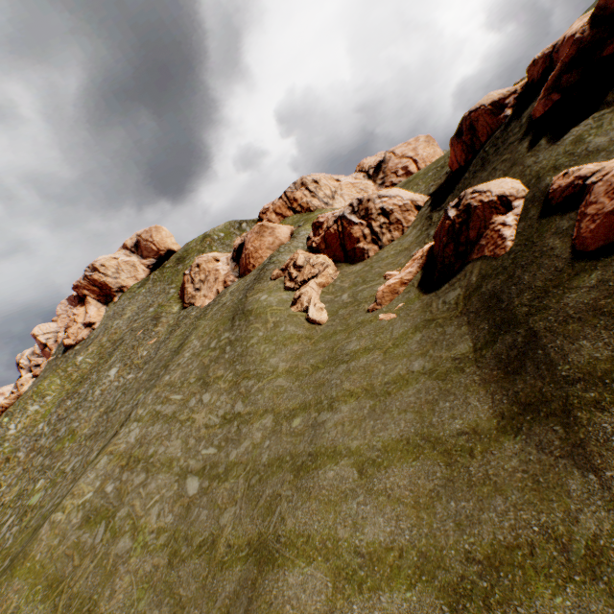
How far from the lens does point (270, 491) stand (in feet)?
40.9

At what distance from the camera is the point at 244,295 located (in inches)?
1278

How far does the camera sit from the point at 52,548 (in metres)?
17.4

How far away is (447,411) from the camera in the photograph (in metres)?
10.0

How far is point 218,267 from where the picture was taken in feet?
154

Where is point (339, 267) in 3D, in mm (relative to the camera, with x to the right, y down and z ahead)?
(3218, -3986, 30734)

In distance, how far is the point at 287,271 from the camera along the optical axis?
100ft

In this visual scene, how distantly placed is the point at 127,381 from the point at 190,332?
10.9 meters

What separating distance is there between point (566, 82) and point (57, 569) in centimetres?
3558

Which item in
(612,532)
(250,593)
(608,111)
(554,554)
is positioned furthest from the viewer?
(608,111)

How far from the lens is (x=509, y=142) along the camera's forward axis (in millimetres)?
18234

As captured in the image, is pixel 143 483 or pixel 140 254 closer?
pixel 143 483

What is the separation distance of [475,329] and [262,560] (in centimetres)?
1082

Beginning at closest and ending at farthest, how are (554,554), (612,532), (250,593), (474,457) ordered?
(612,532), (554,554), (474,457), (250,593)

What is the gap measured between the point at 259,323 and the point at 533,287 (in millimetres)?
19467

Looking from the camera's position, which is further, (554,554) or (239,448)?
(239,448)

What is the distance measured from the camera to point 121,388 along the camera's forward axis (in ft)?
123

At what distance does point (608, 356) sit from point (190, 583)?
15.1 m

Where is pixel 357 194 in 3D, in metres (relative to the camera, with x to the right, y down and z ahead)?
(9.48, -21.22, 57.78)

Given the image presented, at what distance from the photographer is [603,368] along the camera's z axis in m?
6.98

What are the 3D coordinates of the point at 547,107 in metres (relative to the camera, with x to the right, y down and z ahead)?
(12.21, -10.11, 15.59)

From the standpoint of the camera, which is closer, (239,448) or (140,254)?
(239,448)

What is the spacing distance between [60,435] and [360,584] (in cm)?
4184
